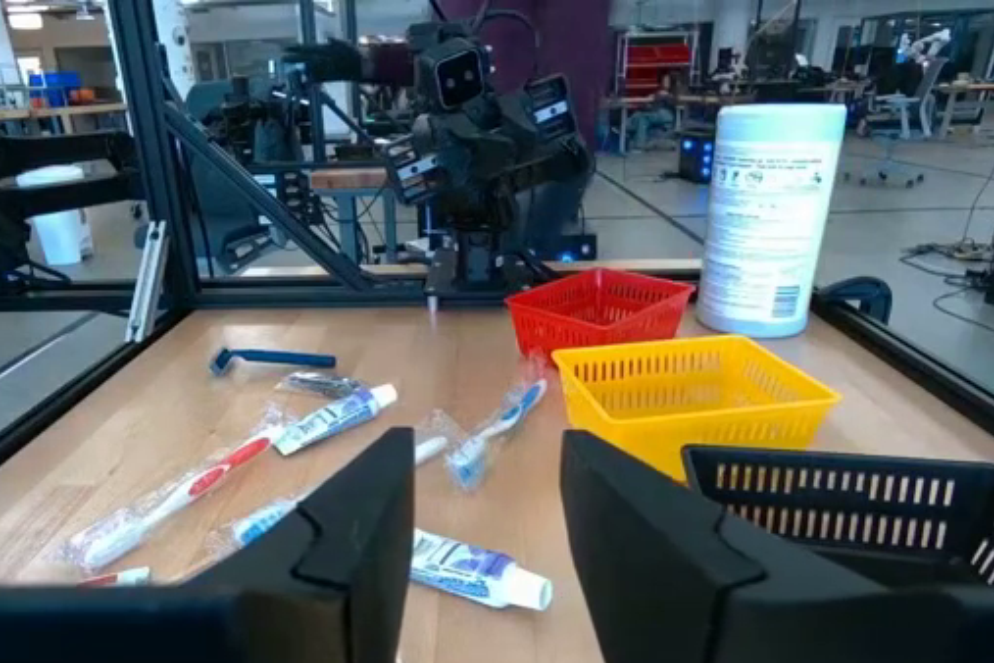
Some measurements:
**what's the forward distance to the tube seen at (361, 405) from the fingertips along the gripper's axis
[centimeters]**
About 35.0 centimeters, forward only.

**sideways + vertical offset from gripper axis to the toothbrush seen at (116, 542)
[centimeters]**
In gripper coordinates, pointing the fingers straight at the toothbrush seen at (116, 542) calls for a shift of 19.2 centimeters to the left and 17.3 centimeters down.

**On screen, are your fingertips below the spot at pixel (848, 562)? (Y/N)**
N.

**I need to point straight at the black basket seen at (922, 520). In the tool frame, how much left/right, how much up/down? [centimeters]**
The gripper should go 24.6 centimeters to the right and 14.4 centimeters down.

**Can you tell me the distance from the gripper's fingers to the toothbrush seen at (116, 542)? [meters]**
The toothbrush seen at (116, 542) is 0.329 meters away.

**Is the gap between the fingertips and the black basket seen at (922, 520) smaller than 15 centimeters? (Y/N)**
N

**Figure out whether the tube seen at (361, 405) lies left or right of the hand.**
Left, no doubt.

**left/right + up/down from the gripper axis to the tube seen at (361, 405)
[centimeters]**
In the gripper's frame, pointing the fingers straight at the tube seen at (361, 405) calls for a shift of 6.7 centimeters to the left and 15.6 centimeters down.

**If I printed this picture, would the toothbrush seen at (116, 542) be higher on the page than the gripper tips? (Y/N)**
N.

